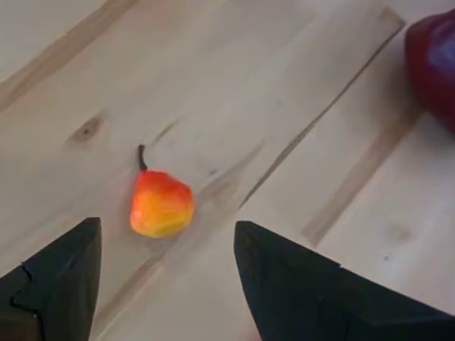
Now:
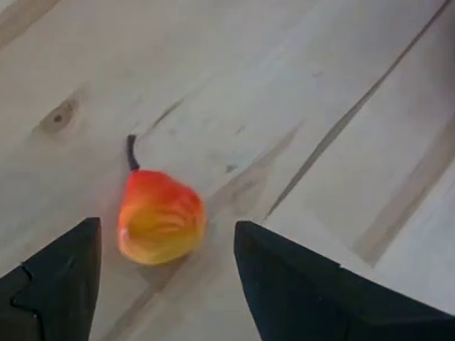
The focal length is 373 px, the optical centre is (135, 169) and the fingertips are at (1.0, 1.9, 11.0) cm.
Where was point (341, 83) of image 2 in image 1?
[295, 111]
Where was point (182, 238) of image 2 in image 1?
[177, 221]
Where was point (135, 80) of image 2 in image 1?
[144, 104]
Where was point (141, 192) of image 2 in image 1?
[149, 186]
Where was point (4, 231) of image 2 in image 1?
[42, 215]
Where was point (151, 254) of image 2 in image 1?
[154, 230]
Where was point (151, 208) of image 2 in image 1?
[156, 197]
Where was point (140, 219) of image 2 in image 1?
[148, 205]
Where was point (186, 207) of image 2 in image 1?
[181, 198]
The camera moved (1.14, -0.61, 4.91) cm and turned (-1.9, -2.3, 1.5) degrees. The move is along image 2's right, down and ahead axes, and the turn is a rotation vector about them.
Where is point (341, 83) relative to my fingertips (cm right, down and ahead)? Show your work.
Same point in image 1: (295, 111)
Lens distortion: small
With the camera's turn undone = (295, 111) rotated by (1.9, 2.3, -1.5) degrees = (312, 93)
Parallax in x = 312 - 341 = -29 px
Pixels from centre = 312 - 135 = 177 px
Depth = (focal length * move right - pixels from centre * move ahead) / parallax = (373 * 1.14 - 177 * 4.91) / (-29) = (425.22 - 869.07) / (-29) = -443.85 / (-29) = 15.3 cm
Right of the camera = (x - centre x) * depth / focal length = (341 - 135) * 15.3 / 373 = 8.4 cm
Down from the camera = (y - centre y) * depth / focal length = (83 - 169) * 15.3 / 373 = -3.5 cm
From the fingertips = (right, down, depth) - fingertips = (8.4, -3.5, 15.3) - (1.0, 1.9, 11.0) = (7.4, -5.4, 4.3) cm
Between the fingers? no
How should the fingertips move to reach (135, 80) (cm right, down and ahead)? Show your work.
Same point in image 1: (144, 104)
Lens distortion: small
With the camera's turn undone = (144, 104) rotated by (1.9, 2.3, -1.5) degrees = (157, 91)
Parallax in x = 157 - 135 = 22 px
Pixels from centre = 157 - 135 = 22 px
Depth = (focal length * move right - pixels from centre * move ahead) / parallax = (373 * 1.14 - 22 * 4.91) / 22 = (425.22 - 108.02) / 22 = 317.2 / 22 = 14.4 cm
Right of the camera = (x - centre x) * depth / focal length = (135 - 135) * 14.4 / 373 = 0.0 cm
Down from the camera = (y - centre y) * depth / focal length = (80 - 169) * 14.4 / 373 = -3.4 cm
From the fingertips = (right, down, depth) - fingertips = (0.0, -3.4, 14.4) - (1.0, 1.9, 11.0) = (-1.0, -5.3, 3.4) cm
Between the fingers? no
